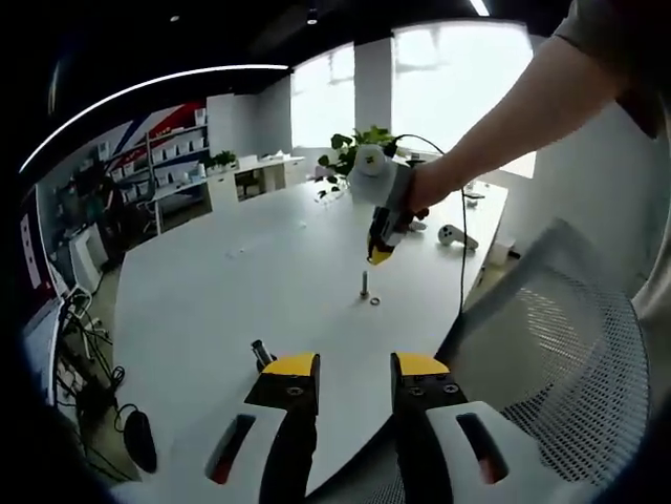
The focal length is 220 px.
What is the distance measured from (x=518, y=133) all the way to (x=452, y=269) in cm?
40.1

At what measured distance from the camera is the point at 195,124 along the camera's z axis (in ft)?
11.984

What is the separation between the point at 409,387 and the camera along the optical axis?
74mm

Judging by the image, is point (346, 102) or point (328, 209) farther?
point (346, 102)

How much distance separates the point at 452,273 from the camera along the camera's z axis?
0.506 meters

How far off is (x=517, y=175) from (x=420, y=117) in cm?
131.7

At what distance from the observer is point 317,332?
1.203ft

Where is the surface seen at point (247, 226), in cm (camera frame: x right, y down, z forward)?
(-41.4, -11.3, 80.1)

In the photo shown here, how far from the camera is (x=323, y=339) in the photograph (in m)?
0.354

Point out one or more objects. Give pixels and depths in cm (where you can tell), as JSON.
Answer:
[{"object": "white table", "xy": [231, 284], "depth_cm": 48.4}, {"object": "grey mesh chair", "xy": [566, 347]}, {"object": "white controller", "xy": [455, 236], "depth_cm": 61.3}, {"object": "loose washer", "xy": [374, 302], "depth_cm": 43.1}, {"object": "potted plant", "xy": [350, 147], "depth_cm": 97.2}, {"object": "small upright threaded stud", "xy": [365, 281], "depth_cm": 43.7}]

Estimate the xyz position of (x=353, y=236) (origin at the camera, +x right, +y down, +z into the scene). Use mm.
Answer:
(3, -56, 689)

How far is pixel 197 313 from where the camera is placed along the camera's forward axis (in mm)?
389

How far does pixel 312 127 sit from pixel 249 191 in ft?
5.933

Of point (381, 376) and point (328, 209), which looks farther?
point (328, 209)

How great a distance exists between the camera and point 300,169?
3280mm

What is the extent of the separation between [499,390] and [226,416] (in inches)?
49.77

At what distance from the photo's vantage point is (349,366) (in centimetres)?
30.7

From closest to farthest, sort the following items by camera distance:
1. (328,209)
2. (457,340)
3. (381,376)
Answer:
(381,376), (457,340), (328,209)
